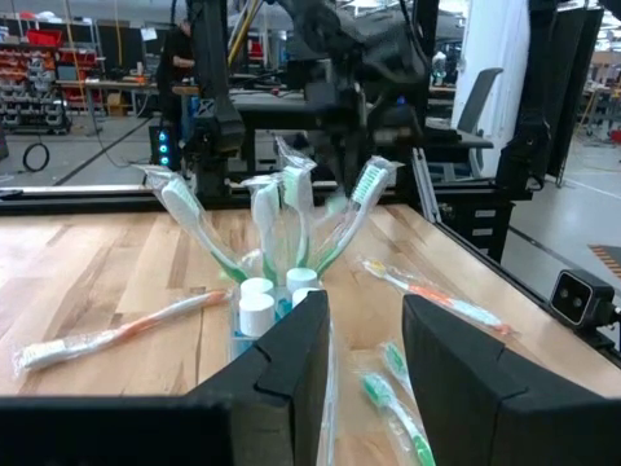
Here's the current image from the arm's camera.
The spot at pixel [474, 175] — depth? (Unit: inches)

about 37 in

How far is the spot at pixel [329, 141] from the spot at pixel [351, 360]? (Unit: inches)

about 11 in

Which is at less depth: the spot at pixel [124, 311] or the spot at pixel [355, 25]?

the spot at pixel [124, 311]

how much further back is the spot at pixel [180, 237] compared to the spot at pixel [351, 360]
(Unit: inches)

about 10 in

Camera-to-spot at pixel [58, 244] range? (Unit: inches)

about 23 in

